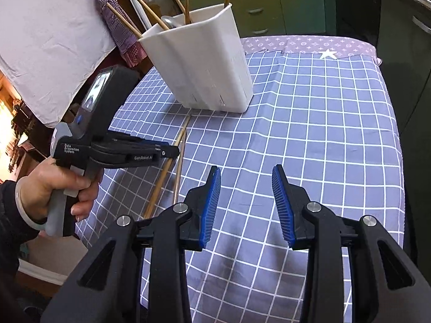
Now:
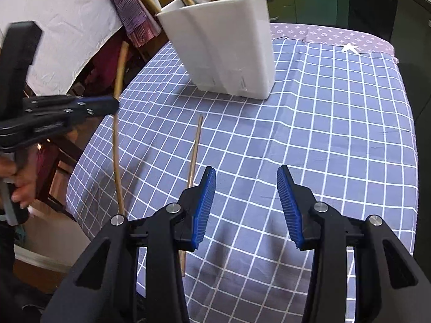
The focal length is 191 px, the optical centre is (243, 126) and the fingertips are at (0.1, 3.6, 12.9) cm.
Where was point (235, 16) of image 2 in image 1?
[204, 38]
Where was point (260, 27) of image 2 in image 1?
[229, 45]
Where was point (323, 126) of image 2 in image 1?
[299, 134]
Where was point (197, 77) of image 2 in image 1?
[180, 95]
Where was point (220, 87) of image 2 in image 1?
[202, 104]
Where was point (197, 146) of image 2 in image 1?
[182, 160]
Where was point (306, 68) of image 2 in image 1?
[283, 78]
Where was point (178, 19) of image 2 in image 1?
[157, 43]
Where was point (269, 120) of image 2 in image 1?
[247, 132]
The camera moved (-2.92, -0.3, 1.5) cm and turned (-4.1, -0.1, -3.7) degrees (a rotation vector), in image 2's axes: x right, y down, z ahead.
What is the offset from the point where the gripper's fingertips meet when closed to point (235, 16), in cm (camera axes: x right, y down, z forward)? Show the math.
Same point in image 1: (204, 38)
Lens distortion: too large to triangulate
Depth ≈ 17.4 cm
Right of the camera ≈ -0.8 cm
Down from the camera ≈ -11.3 cm
From the fingertips = (right, down, depth) - fingertips = (-0.8, -11.3, 17.4) - (0.1, 3.6, 12.9) = (-0.9, -14.9, 4.5) cm
Between the fingers? no
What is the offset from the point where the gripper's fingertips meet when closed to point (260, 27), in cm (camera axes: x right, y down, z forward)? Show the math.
Same point in image 1: (229, 45)
Lens distortion: too large to triangulate
Depth ≈ 19.2 cm
Right of the camera ≈ 1.9 cm
Down from the camera ≈ -11.1 cm
From the fingertips = (right, down, depth) - fingertips = (1.9, -11.1, 19.2) - (0.1, 3.6, 12.9) = (1.8, -14.7, 6.3) cm
Between the fingers? no
